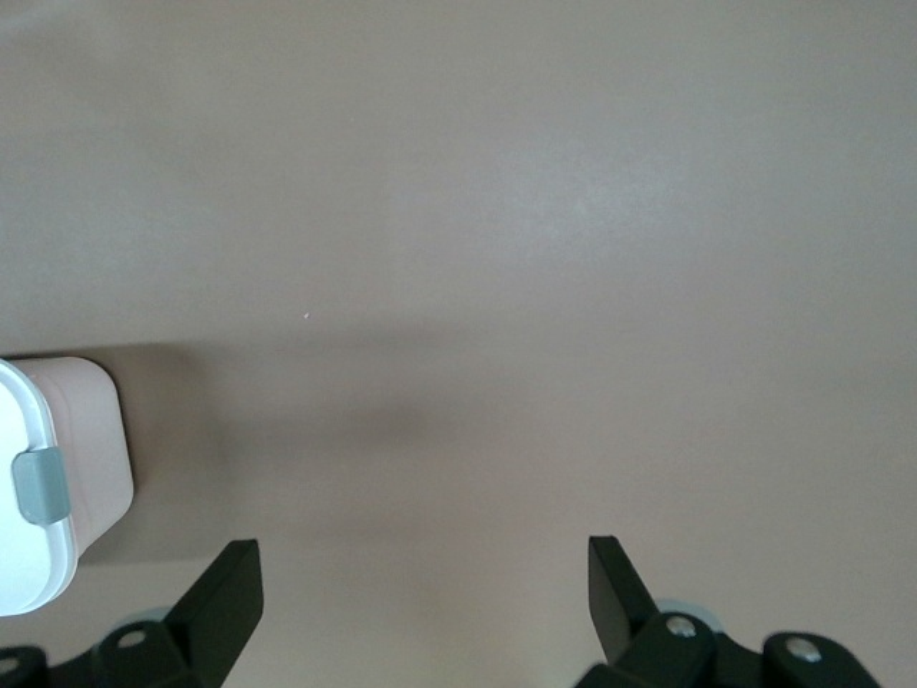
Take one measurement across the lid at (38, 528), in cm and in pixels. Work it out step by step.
Actual span ≈ 19.8 cm
Opposite edges: (38, 392), (38, 607)
Span in pixels = 607 - 392 = 215 px
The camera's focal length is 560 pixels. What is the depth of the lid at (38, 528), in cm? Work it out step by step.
Distance = focal length * actual span / span in pixels = 560 * 19.8 / 215 = 51.6 cm
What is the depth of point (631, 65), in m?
0.540
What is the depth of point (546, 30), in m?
0.538
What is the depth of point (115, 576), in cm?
65.6
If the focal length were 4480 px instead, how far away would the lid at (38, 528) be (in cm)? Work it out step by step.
Distance = focal length * actual span / span in pixels = 4480 * 19.8 / 215 = 412.6 cm
